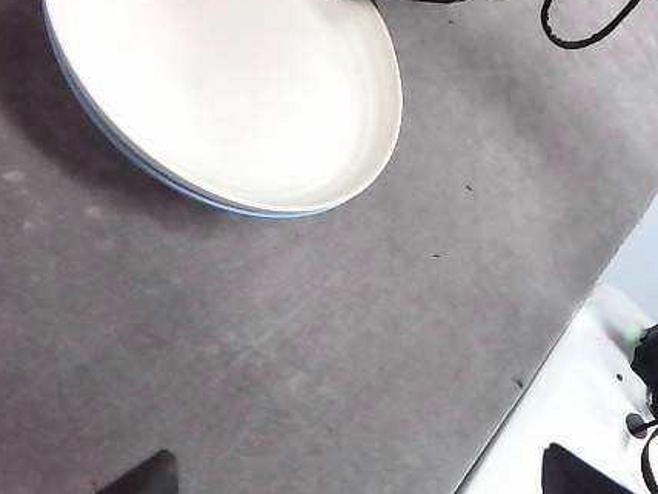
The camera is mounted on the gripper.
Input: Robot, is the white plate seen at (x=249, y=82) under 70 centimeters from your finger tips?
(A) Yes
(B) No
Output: (A)
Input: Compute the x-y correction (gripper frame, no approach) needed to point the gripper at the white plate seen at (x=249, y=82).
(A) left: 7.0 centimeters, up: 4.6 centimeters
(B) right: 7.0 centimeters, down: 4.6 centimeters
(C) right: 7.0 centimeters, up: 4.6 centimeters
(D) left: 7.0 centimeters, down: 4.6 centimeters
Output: (A)
